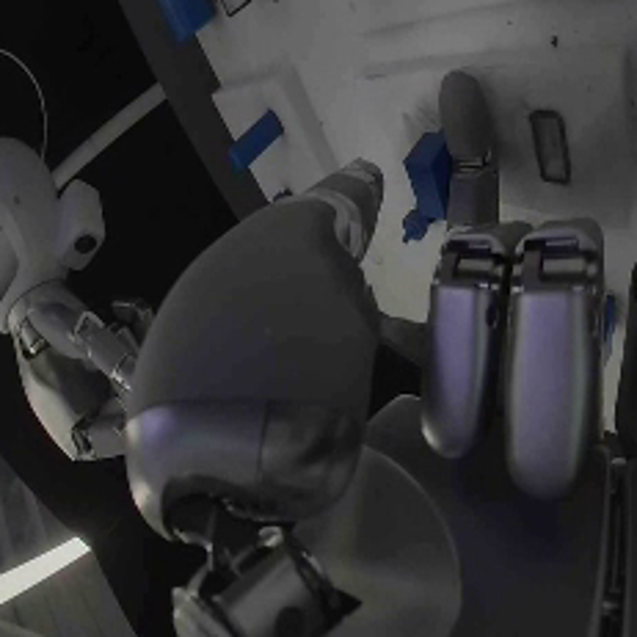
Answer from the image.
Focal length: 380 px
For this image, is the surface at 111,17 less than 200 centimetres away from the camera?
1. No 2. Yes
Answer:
2. Yes
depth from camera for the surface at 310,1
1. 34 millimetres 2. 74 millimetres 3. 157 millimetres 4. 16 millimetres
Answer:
3. 157 millimetres
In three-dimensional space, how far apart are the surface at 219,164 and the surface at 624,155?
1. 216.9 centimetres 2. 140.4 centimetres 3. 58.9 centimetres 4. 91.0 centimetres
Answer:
3. 58.9 centimetres
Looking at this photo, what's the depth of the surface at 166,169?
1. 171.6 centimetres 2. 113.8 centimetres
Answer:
1. 171.6 centimetres
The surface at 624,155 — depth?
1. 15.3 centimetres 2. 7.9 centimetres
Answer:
2. 7.9 centimetres
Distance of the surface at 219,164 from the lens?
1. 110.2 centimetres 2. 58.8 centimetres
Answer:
2. 58.8 centimetres
